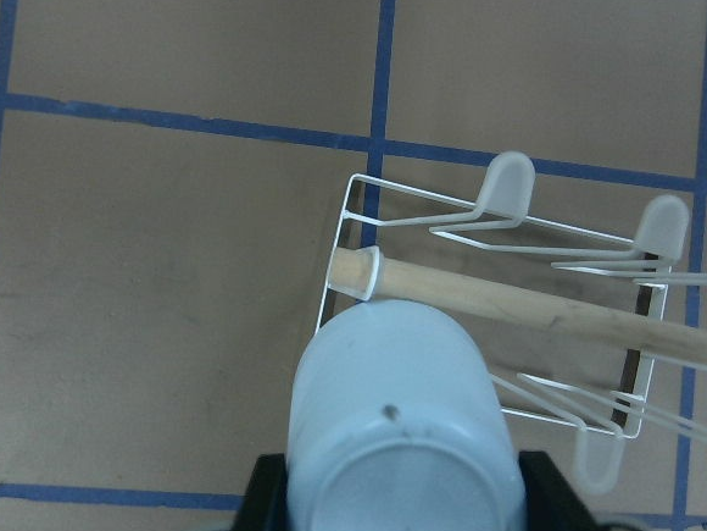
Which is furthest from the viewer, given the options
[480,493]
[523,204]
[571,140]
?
[571,140]

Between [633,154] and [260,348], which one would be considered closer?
[260,348]

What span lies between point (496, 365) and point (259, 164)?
0.208 metres

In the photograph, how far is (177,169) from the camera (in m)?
0.362

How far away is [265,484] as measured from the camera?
135mm

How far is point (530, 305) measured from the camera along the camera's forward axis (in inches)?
8.07

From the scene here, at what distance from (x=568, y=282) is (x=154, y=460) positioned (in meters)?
0.299

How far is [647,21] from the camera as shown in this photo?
400mm

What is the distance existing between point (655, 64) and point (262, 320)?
0.330 metres

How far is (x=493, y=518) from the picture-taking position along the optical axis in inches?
5.07

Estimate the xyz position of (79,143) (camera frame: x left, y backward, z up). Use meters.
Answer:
(0.171, -0.355, 0.076)

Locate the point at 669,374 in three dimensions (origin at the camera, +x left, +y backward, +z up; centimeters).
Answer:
(-22.5, -39.6, -7.7)

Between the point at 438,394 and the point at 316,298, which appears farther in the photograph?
the point at 316,298

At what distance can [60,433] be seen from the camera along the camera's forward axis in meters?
0.350

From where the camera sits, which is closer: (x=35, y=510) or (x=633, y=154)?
(x=35, y=510)

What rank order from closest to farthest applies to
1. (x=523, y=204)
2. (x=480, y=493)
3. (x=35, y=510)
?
(x=480, y=493)
(x=523, y=204)
(x=35, y=510)

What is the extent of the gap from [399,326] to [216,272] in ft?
0.722

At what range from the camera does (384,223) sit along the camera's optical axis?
14.63 inches

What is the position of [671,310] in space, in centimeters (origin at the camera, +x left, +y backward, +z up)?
(-22.6, -39.7, -3.2)

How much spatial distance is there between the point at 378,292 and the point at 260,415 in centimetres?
19.8

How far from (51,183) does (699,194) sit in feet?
1.440

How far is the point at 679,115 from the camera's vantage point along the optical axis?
1.316 ft

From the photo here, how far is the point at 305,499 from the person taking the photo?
0.423ft
